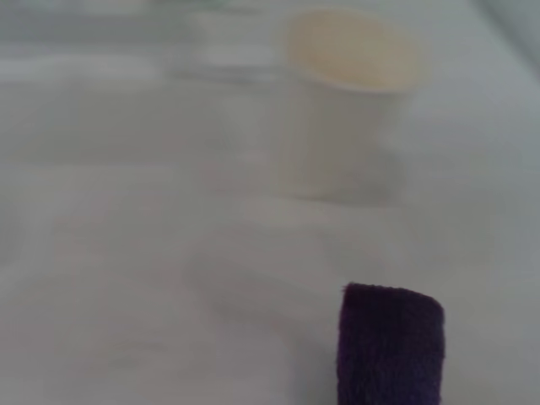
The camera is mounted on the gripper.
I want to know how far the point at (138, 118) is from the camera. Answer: Somewhere near 31.7 cm.
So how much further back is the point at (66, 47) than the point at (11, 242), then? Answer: That's about 9.8 cm.
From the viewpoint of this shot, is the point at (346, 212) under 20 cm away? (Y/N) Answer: N
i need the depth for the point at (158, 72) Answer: Somewhere near 34.8 cm.
